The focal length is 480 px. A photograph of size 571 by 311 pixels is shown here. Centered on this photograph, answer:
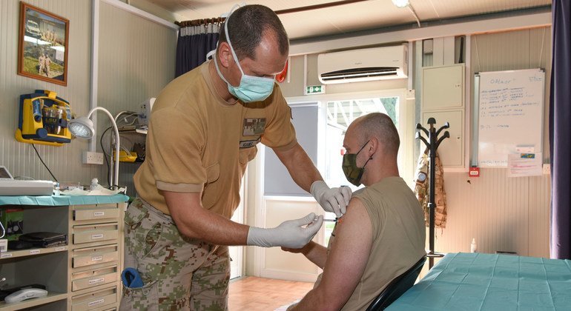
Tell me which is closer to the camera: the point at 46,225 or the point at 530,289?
the point at 530,289

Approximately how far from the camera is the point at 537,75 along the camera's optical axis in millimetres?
4191

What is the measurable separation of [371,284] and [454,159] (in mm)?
3284

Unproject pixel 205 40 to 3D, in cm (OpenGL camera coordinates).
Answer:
(-77, 111, -459)

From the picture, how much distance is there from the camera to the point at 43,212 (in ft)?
9.77

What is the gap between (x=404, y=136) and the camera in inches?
187

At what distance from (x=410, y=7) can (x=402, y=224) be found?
128 inches

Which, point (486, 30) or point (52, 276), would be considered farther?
point (486, 30)

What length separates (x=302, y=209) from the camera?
5.25 metres

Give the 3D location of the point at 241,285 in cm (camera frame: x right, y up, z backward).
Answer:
(-46, -135, -495)

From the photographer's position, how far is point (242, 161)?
5.80 ft

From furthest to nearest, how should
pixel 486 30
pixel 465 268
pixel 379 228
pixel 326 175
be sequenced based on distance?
pixel 326 175 > pixel 486 30 > pixel 465 268 > pixel 379 228

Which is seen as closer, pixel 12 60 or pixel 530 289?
pixel 530 289

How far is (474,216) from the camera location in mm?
4430

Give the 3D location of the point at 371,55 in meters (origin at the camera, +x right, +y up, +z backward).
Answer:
(0.85, 1.00, -4.75)

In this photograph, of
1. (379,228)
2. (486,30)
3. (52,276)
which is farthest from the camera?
(486,30)

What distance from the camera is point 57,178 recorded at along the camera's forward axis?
3.49m

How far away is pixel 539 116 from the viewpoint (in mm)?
4176

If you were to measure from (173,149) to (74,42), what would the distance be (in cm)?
276

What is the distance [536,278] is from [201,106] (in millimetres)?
1374

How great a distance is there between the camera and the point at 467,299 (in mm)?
1333

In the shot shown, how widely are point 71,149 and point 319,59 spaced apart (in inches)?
103

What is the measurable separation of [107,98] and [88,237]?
4.66 feet
